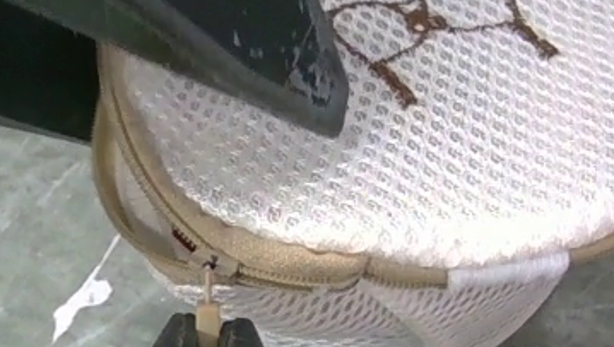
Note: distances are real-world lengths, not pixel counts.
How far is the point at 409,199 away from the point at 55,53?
9.6cm

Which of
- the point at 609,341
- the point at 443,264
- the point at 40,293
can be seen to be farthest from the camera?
the point at 40,293

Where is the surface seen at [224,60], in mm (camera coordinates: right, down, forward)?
(-14, -19, 128)

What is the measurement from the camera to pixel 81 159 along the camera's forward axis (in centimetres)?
33.9

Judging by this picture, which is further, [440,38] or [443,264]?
[440,38]

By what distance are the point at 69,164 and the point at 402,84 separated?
0.712ft

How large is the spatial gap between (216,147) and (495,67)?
0.213 ft

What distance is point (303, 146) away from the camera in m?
0.156

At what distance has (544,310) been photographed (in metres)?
0.293

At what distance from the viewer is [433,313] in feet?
0.531

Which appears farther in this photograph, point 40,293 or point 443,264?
point 40,293

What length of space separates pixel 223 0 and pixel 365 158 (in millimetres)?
45

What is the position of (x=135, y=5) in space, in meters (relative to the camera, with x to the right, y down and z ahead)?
(-0.026, -0.025, 0.111)

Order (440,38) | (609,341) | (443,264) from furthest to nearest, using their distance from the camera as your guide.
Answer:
(609,341) → (440,38) → (443,264)

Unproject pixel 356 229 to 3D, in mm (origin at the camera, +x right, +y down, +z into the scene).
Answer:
(9, 11, 146)

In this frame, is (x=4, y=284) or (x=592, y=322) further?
(x=4, y=284)

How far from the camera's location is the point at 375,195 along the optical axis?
151 mm

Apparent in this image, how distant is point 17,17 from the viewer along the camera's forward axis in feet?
0.584

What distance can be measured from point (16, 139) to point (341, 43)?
0.750 feet

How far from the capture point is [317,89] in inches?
5.74

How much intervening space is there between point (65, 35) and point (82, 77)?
0.44 inches

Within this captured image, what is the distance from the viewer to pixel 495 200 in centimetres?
15.2

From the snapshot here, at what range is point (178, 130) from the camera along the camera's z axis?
0.154m
